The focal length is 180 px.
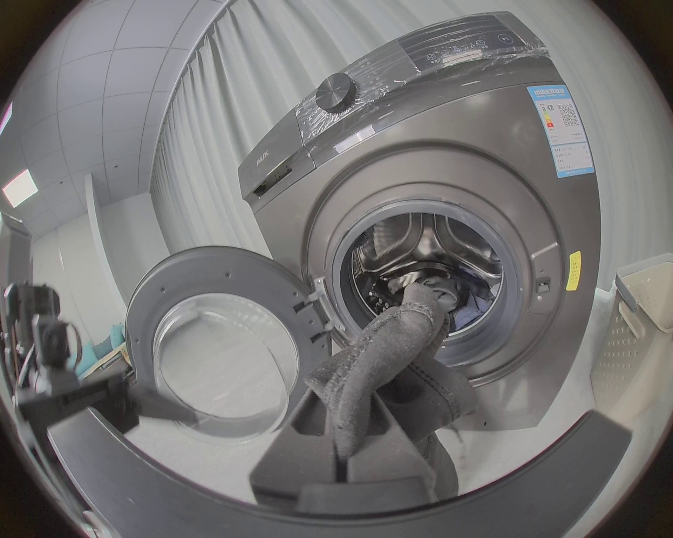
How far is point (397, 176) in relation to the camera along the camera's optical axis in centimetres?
22.3

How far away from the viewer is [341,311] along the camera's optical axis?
378mm

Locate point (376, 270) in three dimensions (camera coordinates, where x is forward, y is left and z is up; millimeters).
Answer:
(645, -141, -10)

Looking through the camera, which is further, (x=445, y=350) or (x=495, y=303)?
(x=445, y=350)

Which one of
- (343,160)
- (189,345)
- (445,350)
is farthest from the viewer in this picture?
(445,350)

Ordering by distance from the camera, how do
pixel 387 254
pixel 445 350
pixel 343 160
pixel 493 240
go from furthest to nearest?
pixel 387 254 → pixel 445 350 → pixel 343 160 → pixel 493 240

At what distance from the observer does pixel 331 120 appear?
213 millimetres

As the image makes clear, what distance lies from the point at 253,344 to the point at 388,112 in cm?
43.0

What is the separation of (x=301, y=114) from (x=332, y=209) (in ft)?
0.557

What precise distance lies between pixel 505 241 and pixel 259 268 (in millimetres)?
383

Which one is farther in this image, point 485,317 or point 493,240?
point 485,317

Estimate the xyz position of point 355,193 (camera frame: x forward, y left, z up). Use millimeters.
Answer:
(265, -29, 113)

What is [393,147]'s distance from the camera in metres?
0.203

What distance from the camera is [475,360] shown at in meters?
0.258

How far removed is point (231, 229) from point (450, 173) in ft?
5.021

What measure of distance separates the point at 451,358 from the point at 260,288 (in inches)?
15.16

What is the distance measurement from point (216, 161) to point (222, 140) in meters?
0.187

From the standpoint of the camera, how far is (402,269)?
0.586 metres

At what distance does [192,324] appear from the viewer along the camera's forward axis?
27.3 centimetres

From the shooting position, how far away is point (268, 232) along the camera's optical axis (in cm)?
39.7

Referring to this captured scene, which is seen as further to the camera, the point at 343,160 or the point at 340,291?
the point at 340,291

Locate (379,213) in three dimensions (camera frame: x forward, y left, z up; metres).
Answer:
(0.252, -0.060, 0.079)

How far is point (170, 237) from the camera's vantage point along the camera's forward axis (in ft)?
8.034
